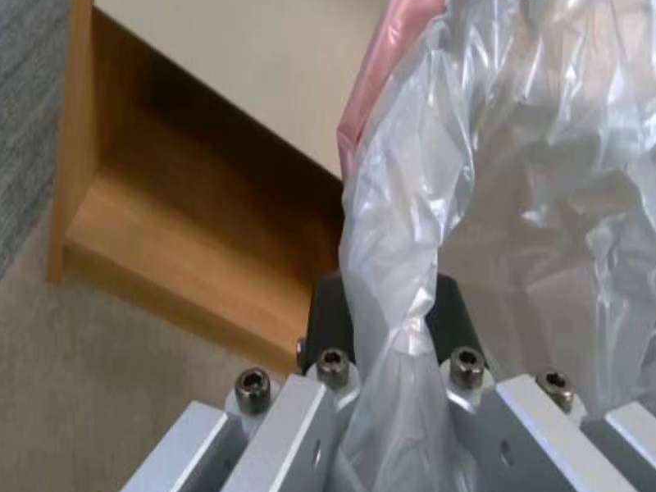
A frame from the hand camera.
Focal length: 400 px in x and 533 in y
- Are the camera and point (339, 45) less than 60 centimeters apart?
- yes
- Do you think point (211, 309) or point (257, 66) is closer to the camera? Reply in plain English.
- The closer one is point (257, 66).
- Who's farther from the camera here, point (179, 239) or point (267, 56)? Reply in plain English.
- I think point (179, 239).
